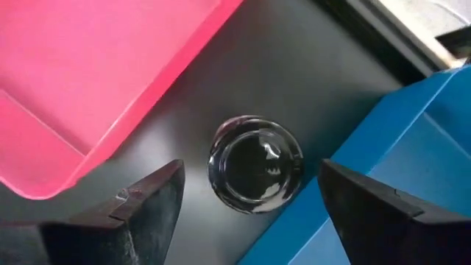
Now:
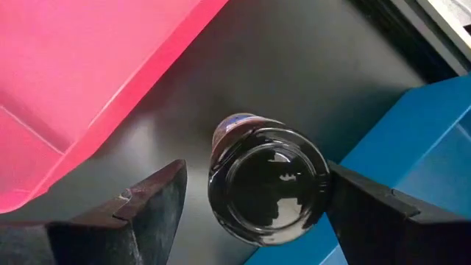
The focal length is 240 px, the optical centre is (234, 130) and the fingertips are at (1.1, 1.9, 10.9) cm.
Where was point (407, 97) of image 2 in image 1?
[385, 100]
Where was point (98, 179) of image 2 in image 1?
[116, 177]
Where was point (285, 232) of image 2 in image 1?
[270, 202]
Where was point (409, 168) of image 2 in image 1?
[382, 155]
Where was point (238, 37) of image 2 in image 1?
[237, 50]
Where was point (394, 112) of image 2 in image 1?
[374, 113]
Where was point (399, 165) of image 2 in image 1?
[375, 154]
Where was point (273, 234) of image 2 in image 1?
[261, 204]
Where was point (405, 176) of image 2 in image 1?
[379, 163]
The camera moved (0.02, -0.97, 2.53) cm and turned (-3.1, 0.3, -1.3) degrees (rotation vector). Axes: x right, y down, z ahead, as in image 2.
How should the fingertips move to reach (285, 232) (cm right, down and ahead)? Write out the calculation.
Same point in image 1: (270, 202)
Lens distortion: small
Without the rotation = (270, 202) rotated by (3.1, -0.3, 1.3) degrees = (267, 189)
Shift in y = 189 - 232 = -43 px
Pixels from centre = 189 - 130 = 59 px
Depth = (focal length * move down - pixels from centre * move ahead) / shift = (240 * (-0.97) - 59 * 2.53) / (-43) = (-232.8 - 149.27) / (-43) = -382.07 / (-43) = 8.9 cm
Right of the camera = (x - centre x) * depth / focal length = (285 - 234) * 8.9 / 240 = 1.9 cm
Down from the camera = (y - centre y) * depth / focal length = (232 - 130) * 8.9 / 240 = 3.8 cm
From the fingertips = (right, down, depth) - fingertips = (1.9, 3.8, 8.9) - (1.1, 1.9, 10.9) = (0.8, 1.9, -2.0) cm
Would closing now pinch that exact spot? maybe
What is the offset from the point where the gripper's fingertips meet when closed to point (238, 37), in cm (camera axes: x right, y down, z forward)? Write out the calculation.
Same point in image 1: (237, 50)
Lens distortion: small
Without the rotation = (237, 50) rotated by (3.1, -0.3, 1.3) degrees = (238, 35)
Shift in y = 35 - 37 = -2 px, too small to triangulate
Estimated depth ≈ 18.0 cm
Right of the camera = (x - centre x) * depth / focal length = (238 - 234) * 18.0 / 240 = 0.3 cm
Down from the camera = (y - centre y) * depth / focal length = (37 - 130) * 18.0 / 240 = -7.0 cm
From the fingertips = (right, down, depth) - fingertips = (0.3, -7.0, 18.0) - (1.1, 1.9, 10.9) = (-0.8, -8.9, 7.1) cm
Would closing now pinch that exact spot? no
